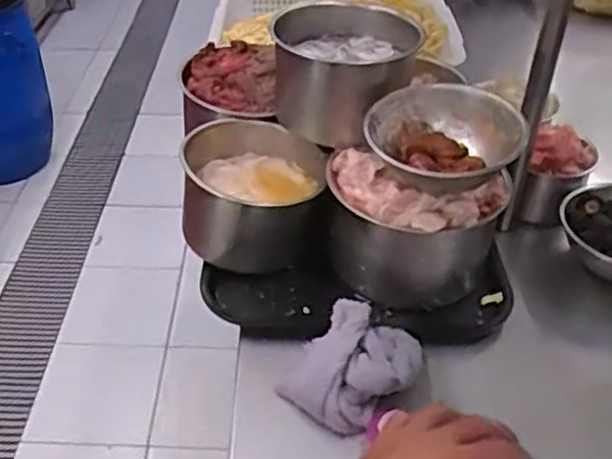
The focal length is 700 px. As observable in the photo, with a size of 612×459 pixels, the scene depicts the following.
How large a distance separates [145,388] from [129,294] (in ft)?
1.012

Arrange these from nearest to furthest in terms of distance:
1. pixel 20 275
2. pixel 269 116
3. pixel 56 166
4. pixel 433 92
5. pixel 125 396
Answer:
pixel 433 92, pixel 269 116, pixel 125 396, pixel 20 275, pixel 56 166

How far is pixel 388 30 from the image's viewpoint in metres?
0.878

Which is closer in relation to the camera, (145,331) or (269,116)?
(269,116)

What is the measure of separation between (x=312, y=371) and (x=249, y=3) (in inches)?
30.57

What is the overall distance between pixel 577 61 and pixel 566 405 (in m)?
1.053

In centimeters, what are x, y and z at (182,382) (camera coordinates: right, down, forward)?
(-31.9, 39.4, 180.6)

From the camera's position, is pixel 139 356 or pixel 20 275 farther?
pixel 20 275

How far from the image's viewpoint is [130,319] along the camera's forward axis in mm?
1913

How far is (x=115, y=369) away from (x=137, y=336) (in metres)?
0.106

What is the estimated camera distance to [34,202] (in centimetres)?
221.9

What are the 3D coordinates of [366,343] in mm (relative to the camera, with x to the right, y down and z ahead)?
(59, 112, 701)

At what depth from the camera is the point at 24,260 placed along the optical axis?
2061 mm

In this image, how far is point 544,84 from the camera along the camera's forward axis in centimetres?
79.9

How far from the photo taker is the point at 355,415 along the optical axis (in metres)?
0.677

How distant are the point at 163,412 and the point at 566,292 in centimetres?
120.5

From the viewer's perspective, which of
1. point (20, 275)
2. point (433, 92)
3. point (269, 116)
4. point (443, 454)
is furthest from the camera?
point (20, 275)

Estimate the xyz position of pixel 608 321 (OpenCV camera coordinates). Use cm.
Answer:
(34.5, 10.4, 83.4)

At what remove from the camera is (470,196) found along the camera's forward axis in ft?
2.388

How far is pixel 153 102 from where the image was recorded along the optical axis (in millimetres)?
2683

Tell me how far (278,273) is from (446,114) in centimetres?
26.1

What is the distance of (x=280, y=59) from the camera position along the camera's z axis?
0.831 m

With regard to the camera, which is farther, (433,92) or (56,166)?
(56,166)
